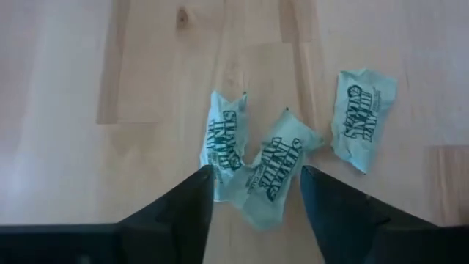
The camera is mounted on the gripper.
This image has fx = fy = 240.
can u tell if the green-and-white Stevia packet seen at <365, 98> is left or right of gripper
Options: left | right

right

How far should the end effector advance along its axis to be level with the green-and-white Stevia packet seen at <365, 98>?
Options: 0.029 metres | 0.047 metres

0.029 metres

